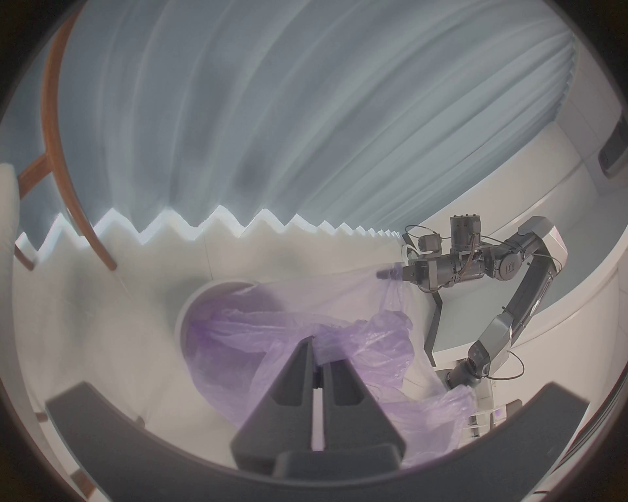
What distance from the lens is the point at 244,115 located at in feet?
0.95

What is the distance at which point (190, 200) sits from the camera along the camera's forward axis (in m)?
0.42

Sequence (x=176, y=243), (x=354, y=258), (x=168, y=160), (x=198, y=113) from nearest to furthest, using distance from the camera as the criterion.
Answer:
(x=198, y=113) < (x=168, y=160) < (x=176, y=243) < (x=354, y=258)

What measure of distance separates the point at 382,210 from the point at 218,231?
3.461 ft

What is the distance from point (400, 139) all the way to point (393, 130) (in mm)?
48

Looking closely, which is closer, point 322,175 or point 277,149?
point 277,149

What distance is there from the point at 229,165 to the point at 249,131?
0.380 ft

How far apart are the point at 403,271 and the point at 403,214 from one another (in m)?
1.35

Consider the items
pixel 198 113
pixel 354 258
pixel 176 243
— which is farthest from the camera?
pixel 354 258

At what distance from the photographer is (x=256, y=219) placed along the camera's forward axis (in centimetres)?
75.5

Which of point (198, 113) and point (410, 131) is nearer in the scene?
point (198, 113)

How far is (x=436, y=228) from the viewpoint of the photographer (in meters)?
1.85

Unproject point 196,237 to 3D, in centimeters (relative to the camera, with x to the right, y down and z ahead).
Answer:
(-41.9, -4.9, 53.6)

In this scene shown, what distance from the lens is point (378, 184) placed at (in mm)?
807

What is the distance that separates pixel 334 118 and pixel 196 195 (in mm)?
471

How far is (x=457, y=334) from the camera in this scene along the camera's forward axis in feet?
3.31

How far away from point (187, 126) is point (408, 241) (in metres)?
2.43

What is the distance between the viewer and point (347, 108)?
41.8 centimetres

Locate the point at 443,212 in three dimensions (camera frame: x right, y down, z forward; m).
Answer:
(1.616, -0.475, 1.754)

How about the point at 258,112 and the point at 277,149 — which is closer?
the point at 258,112

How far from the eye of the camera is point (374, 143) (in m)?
0.57

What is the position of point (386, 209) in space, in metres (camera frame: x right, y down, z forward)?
(0.519, -0.299, 1.132)

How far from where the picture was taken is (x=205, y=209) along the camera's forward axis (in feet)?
1.60
